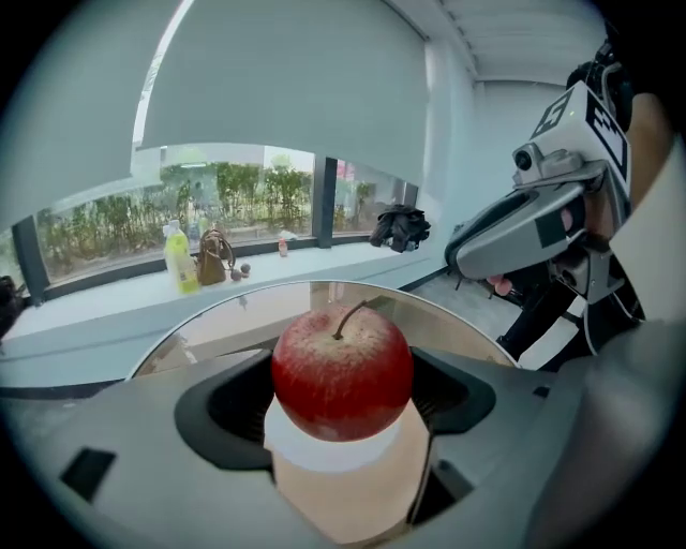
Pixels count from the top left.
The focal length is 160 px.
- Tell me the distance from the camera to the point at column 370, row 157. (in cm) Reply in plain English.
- About 96.2 centimetres from the camera.
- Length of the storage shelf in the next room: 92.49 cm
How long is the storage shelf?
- The storage shelf is 92.49 cm long.
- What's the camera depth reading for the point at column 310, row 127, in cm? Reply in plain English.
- Depth: 67.1 centimetres.
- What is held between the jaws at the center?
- A red apple
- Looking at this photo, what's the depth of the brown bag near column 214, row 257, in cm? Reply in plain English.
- It's 48.3 centimetres away.
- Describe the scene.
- A gripper holds up a red fruit with a stem in a bright room with large windows and pale blinds. Several items, including a yellow-green bottle and a brown bag, sit along the white window ledge. On the right, a person is holding another grey gripper device with black-and-white markers on it.
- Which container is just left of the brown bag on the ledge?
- Bottle
